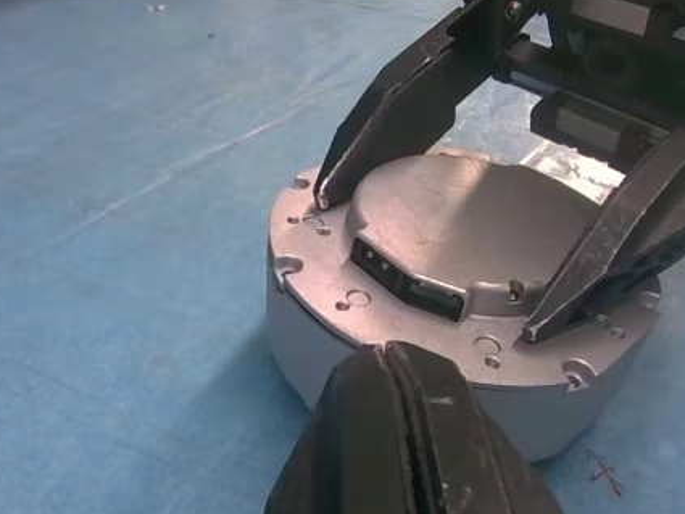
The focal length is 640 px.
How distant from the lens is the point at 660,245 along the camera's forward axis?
12.8cm

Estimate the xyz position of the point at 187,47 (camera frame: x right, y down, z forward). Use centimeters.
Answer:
(-9.7, -13.1, 40.2)

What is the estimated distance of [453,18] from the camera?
0.173m

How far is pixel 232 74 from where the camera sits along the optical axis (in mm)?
365

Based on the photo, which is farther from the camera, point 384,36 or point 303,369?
point 384,36

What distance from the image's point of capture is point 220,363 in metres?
0.171

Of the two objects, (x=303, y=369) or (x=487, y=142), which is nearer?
(x=303, y=369)

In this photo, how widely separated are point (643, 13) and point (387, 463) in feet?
0.423

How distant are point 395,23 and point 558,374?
404 millimetres

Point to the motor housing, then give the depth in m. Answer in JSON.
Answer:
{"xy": [466, 335], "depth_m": 0.130}

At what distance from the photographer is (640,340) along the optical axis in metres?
0.137

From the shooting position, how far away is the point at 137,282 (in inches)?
7.78

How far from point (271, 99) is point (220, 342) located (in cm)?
19.0

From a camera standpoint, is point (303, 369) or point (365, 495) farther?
point (303, 369)

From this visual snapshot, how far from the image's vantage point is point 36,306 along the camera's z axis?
7.26 inches

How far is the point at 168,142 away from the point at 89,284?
0.107 m

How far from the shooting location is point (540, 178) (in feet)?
0.553

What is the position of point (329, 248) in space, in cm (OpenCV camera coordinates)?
(-0.3, -0.2, 15.0)
